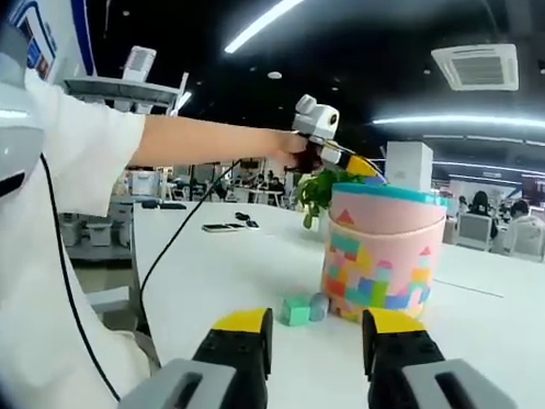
What is the depth value of the spot at pixel [274, 24]?
A) 2.03 metres B) 1.08 metres

A) 2.03 metres

Work out how far the spot at pixel [310, 158] is from the camera's viewpoint.
A) 0.21 metres B) 0.42 metres C) 0.30 metres

B) 0.42 metres

Okay, the spot at pixel [320, 98] versus the spot at pixel [481, 229]: which one's closer to the camera?
A) the spot at pixel [481, 229] B) the spot at pixel [320, 98]

A) the spot at pixel [481, 229]

